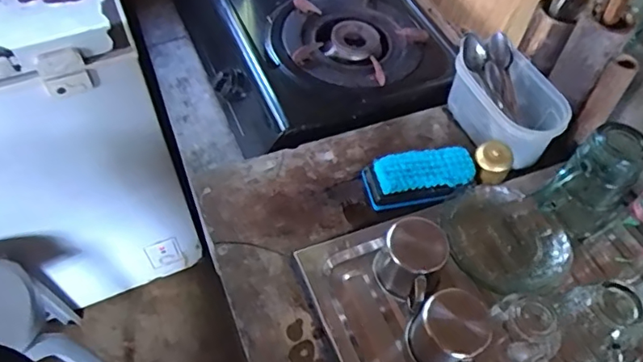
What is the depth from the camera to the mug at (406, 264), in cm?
54.6
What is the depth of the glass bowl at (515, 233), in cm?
59.0
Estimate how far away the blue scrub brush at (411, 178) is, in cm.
63.4
